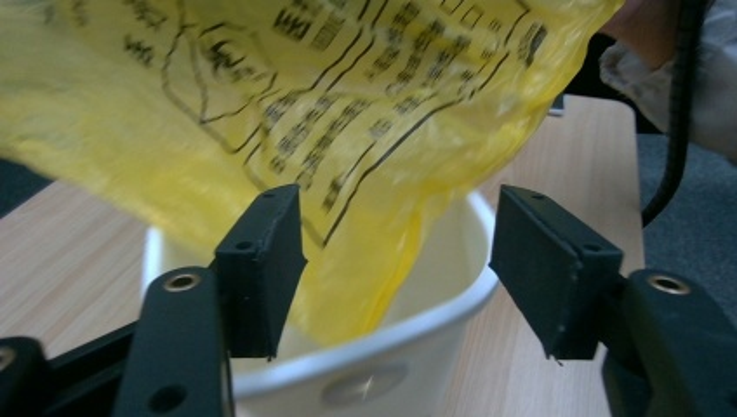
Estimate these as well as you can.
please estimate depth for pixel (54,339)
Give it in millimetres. The range from the camera to pixel (54,339) is 292 millimetres.
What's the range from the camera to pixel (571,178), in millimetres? The estimated depth of pixel (571,178) from the camera is 370 millimetres.
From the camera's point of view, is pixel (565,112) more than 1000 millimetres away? no
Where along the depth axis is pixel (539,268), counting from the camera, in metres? In camera coordinates, pixel (539,268) has a depth of 0.087 metres.
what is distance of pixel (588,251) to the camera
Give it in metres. From the viewpoint of this photo, pixel (588,251) is 0.074 metres away.
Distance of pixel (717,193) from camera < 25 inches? no
